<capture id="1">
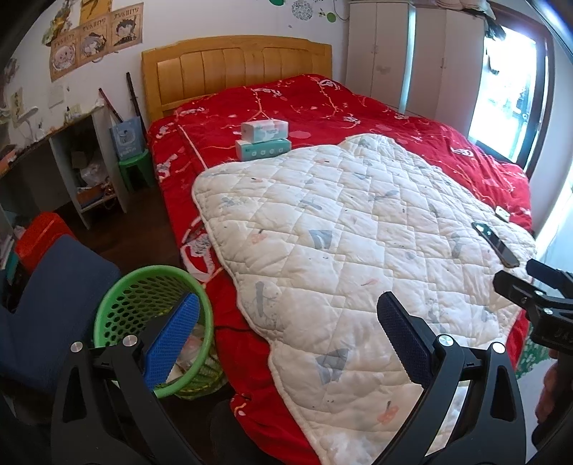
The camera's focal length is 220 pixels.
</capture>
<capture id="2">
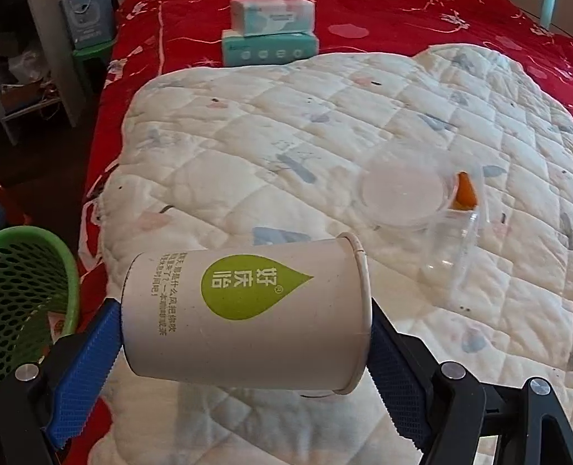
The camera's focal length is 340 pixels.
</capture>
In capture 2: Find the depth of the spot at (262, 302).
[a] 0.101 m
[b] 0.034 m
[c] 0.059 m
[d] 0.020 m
a
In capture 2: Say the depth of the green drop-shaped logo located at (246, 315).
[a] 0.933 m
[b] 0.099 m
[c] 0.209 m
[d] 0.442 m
b
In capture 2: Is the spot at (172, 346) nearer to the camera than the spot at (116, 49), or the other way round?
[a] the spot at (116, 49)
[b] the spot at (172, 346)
b
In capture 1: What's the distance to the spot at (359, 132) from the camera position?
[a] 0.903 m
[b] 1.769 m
a
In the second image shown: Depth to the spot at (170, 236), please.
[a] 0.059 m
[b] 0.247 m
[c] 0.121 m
b
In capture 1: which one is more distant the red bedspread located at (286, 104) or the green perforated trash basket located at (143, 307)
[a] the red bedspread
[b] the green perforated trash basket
a
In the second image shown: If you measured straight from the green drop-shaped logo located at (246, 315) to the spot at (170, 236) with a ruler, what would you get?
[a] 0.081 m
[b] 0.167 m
b
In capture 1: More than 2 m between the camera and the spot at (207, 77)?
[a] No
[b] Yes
a
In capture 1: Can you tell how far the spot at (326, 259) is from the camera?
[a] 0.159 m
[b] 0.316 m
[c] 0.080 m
b
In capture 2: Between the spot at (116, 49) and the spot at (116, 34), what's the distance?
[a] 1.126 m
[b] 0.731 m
b
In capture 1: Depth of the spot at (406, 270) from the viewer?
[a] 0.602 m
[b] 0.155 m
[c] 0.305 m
c
